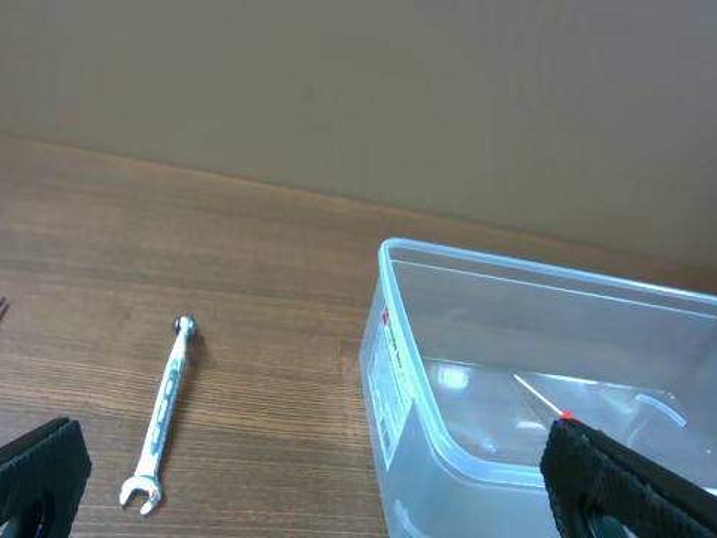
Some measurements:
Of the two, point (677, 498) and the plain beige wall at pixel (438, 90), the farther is the plain beige wall at pixel (438, 90).
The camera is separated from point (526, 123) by 60.0 cm.
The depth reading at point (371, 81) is 55.4 cm.
